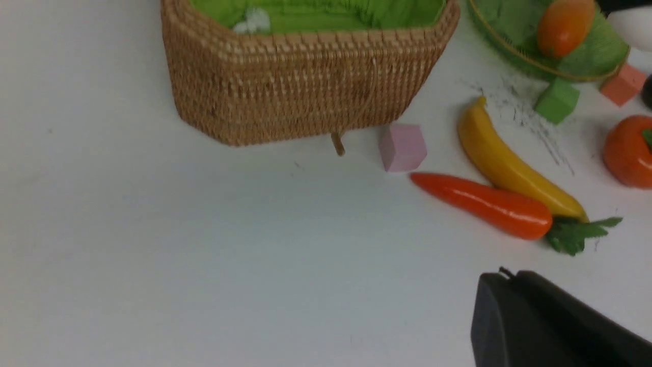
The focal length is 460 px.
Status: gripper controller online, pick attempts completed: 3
What's the camera's distance to point (417, 193)?
Answer:
Roughly 49.6 cm
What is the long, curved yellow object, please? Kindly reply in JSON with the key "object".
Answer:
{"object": "banana"}
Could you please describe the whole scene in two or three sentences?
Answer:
A pale table holds several items that look like play or real food, including a banana, a carrot and a tomato, along with some small coloured blocks. A basket with a green interior sits at the top, and part of a green dish holding an orange item is in the upper right corner. A dark gripper reaches in from the lower right.
Kindly provide the distance between the tabletop at (204, 264) and the carrot at (484, 204).
Answer:
Roughly 27.9 cm
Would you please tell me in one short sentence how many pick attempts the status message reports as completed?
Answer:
The status message reports 3 completed pick attempts.
Quick sanity check: point (289, 185) more than 100 cm out from the camera? (yes/no)
Answer:
No
The tabletop at (204, 264) nearer to the lens than the carrot at (484, 204)? (yes/no)
Answer:
Yes
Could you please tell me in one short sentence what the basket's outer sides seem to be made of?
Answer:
They seem to be made of brown woven wicker.
